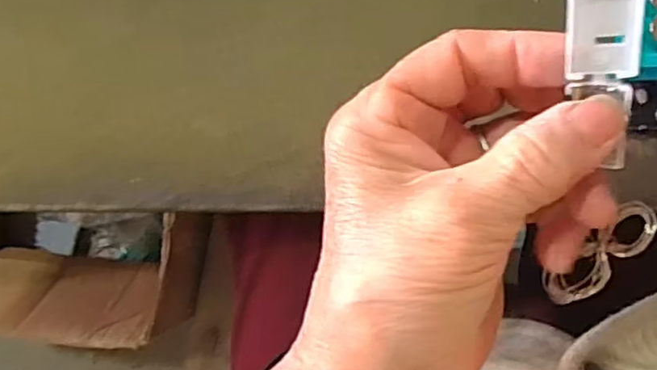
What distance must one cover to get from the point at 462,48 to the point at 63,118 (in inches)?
7.71

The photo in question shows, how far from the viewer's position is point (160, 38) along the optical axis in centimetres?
29.1

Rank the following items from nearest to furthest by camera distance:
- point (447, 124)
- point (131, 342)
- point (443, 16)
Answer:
point (447, 124), point (443, 16), point (131, 342)

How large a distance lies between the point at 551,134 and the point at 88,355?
1064 mm

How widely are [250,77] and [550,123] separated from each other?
0.506ft

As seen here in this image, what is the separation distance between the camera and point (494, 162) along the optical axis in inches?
6.86

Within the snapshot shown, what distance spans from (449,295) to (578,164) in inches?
2.01

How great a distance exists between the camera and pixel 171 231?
0.71 m

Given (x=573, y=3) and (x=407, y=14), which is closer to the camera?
(x=573, y=3)

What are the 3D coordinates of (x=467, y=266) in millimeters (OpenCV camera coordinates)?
(37, 21, 167)

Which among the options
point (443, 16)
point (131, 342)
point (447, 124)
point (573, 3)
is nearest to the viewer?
point (573, 3)

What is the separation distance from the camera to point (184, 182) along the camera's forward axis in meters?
0.29

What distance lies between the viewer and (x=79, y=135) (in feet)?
0.98

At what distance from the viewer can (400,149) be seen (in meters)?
0.18

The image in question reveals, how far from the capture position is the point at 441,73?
0.617 feet

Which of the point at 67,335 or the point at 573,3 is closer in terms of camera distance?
the point at 573,3

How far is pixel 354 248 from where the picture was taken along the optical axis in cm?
18.4

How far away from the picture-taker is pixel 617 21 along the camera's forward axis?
0.17 metres

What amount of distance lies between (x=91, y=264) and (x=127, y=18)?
637 millimetres

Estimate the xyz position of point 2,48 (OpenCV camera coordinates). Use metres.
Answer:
(-0.153, -0.065, 0.310)

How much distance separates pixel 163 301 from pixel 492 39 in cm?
61.4

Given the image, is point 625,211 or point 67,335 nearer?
point 625,211

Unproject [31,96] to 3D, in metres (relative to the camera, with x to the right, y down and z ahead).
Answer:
(-0.136, -0.041, 0.304)
